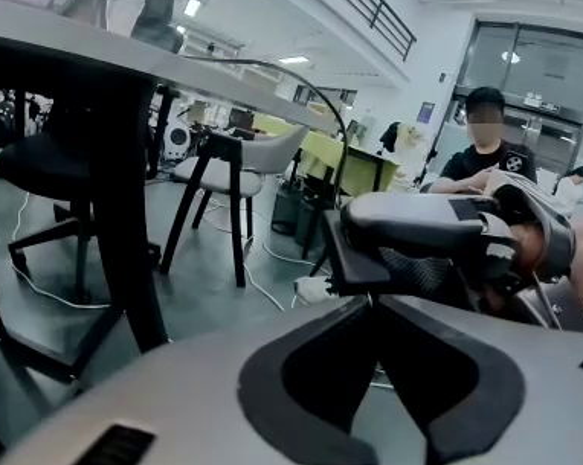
- Which is the more faraway one, the surface at (515, 9) or the surface at (154, 162)?
[1] the surface at (515, 9) [2] the surface at (154, 162)
- [1]
- How much more distant from the viewpoint is the surface at (434, 17) than the surface at (483, 11)?
[1] 0.43 meters [2] 0.23 meters [3] 0.81 meters [4] 0.12 meters
- [3]
- The surface at (556, 208) and the surface at (365, 17): which of them is farther from the lens?
[1] the surface at (556, 208) [2] the surface at (365, 17)
- [2]
- I need the actual distance from the surface at (556, 208) to the surface at (379, 5), not the on-screen one.
[1] 8.28 meters [2] 4.77 meters
- [2]
